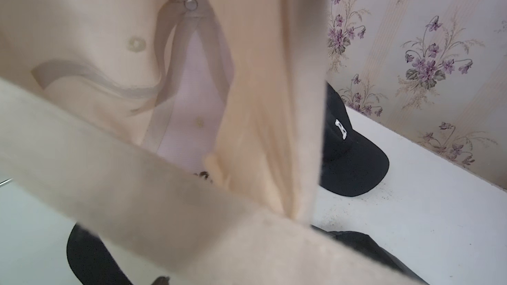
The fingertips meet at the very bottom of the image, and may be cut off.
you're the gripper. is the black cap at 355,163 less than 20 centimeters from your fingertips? no
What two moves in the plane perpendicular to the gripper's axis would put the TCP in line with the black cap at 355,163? right 19.9 centimeters, down 12.4 centimeters
